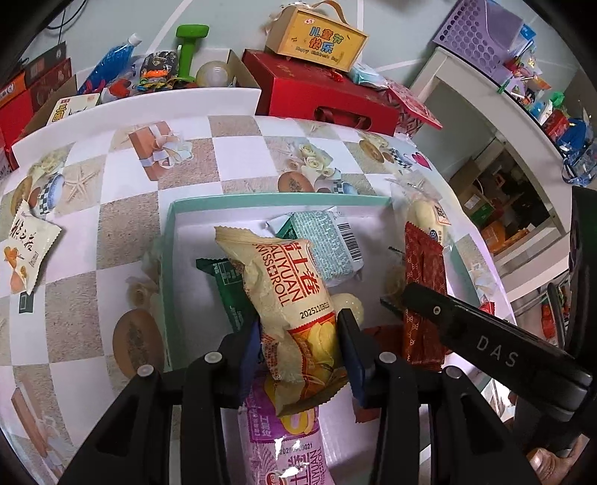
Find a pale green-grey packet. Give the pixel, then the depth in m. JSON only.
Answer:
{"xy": [325, 243], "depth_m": 0.173}

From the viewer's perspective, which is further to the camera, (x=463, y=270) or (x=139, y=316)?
(x=463, y=270)

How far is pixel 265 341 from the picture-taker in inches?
3.92

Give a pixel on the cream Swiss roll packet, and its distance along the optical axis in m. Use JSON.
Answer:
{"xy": [287, 299], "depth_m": 0.099}

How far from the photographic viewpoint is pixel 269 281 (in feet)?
0.34

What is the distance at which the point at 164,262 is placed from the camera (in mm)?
128

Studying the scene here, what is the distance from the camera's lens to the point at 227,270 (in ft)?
0.46

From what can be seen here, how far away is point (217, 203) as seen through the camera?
0.545 feet

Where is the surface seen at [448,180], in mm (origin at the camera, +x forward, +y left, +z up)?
(1439, -1176, 592)

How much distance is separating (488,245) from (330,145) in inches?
68.02

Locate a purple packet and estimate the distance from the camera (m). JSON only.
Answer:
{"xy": [284, 448], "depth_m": 0.089}

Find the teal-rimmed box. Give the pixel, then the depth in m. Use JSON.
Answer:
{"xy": [168, 261], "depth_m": 0.135}

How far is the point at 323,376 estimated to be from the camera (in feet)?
0.30

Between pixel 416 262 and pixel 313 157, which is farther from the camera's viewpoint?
pixel 313 157

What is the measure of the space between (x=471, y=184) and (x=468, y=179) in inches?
2.24

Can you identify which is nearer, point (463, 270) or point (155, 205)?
point (155, 205)

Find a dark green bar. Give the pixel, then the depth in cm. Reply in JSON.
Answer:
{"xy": [224, 284], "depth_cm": 13.6}

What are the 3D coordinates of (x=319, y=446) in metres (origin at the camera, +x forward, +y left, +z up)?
(0.100, -0.013, -0.111)

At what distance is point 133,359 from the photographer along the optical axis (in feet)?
0.37

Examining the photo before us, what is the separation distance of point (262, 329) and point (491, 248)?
189.6cm

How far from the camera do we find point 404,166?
0.33 meters

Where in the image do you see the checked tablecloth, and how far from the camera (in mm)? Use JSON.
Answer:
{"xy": [131, 224], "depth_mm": 156}

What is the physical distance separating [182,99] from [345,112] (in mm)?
320
